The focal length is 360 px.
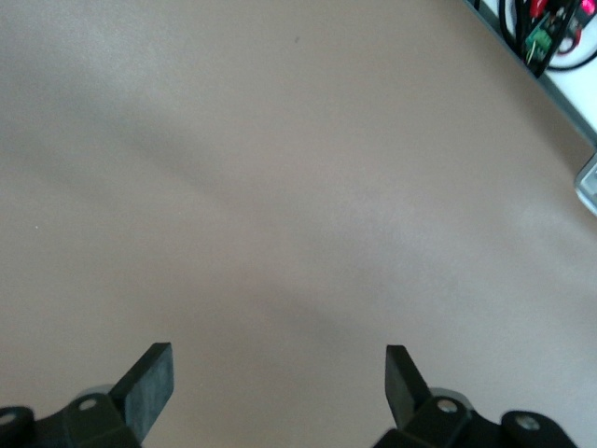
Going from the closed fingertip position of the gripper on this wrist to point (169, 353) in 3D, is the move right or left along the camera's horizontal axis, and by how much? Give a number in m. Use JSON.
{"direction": "left", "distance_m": 0.044}

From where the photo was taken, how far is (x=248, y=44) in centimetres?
28.9

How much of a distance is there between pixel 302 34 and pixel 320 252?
189mm

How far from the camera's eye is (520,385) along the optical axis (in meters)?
0.425

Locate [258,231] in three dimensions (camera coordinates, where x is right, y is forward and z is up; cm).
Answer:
(-3.8, 32.7, -0.3)

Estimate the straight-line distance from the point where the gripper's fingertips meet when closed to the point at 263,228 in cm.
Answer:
17.6

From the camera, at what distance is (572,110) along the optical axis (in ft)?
1.152

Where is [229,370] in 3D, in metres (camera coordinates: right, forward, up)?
(-0.071, 0.356, -0.140)

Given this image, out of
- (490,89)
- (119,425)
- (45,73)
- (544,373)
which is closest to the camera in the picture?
(119,425)

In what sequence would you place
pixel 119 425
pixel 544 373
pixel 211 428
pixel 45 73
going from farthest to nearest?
pixel 544 373
pixel 211 428
pixel 45 73
pixel 119 425

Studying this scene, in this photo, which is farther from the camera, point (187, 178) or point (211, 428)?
point (211, 428)

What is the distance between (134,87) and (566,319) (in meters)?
0.505

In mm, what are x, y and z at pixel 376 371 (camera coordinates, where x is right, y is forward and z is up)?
(80, 385, -153)

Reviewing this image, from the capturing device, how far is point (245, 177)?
0.314 meters

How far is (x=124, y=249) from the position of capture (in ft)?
1.021

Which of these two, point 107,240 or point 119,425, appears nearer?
point 119,425

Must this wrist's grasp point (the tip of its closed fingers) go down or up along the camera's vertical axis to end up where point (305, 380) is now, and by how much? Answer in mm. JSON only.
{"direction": "down", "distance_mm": 95}

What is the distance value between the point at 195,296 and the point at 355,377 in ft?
0.622

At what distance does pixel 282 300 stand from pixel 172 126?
0.601 feet

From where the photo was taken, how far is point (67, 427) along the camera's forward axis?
96 mm

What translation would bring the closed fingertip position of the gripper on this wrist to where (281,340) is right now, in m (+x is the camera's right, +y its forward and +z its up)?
(-0.010, 0.193, -0.049)

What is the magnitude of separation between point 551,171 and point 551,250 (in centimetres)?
8.6

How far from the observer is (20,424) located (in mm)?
96

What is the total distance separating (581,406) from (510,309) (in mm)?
187

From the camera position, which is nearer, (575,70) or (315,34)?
(315,34)

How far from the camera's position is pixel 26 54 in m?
0.266

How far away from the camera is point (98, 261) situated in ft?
1.017
